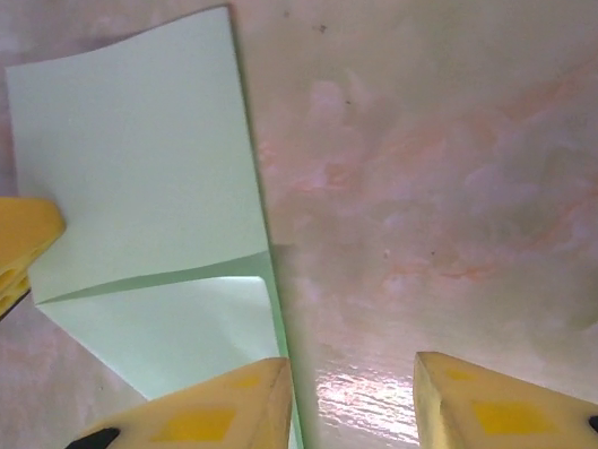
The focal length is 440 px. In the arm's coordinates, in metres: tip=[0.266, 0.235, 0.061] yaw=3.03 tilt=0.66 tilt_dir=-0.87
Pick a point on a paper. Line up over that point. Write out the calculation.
Paper: at (130, 129)
Going straight down, the gripper lands at: (429, 319)
Offset right in the image: about -0.127 m
Offset up in the image: about 0.070 m
Image right, in the arm's axes = (cos(yaw), sin(yaw)) = (cos(3.03), sin(3.03)) = (-0.994, 0.111)
Image up, in the arm's axes = (-sin(yaw), cos(yaw)) = (-0.111, -0.994)
Move = offset right * image right + offset up * image up = -0.127 * (-0.994, 0.111) + 0.070 * (-0.111, -0.994) = (0.118, -0.084) m
Goal = tip + move = (0.266, 0.235) + (0.118, -0.084) = (0.384, 0.151) m
Distance to move = sqrt(0.118^2 + (-0.084)^2) = 0.145 m
Lined up before the move (within 0.02 m)? 0.145 >= 0.02, so no
